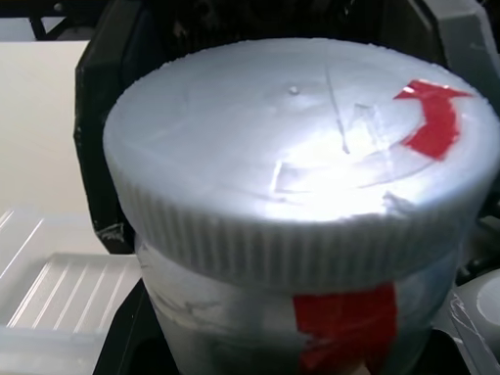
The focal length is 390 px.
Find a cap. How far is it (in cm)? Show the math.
Pixel: (295, 164)
Opposite edges: (104, 141), (488, 186)
Size in the image = √((488 − 104)² + (186 − 141)²) = 387 px
Actual size ≈ 5.6 cm
Distance from the camera = focal length × actual size / size in the image = 390 × 5.6 / 387 = 5.6 cm
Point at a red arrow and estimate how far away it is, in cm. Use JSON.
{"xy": [433, 138], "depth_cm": 5.6}
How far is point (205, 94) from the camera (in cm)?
6.6
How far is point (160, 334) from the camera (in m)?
0.079
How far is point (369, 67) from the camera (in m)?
0.070
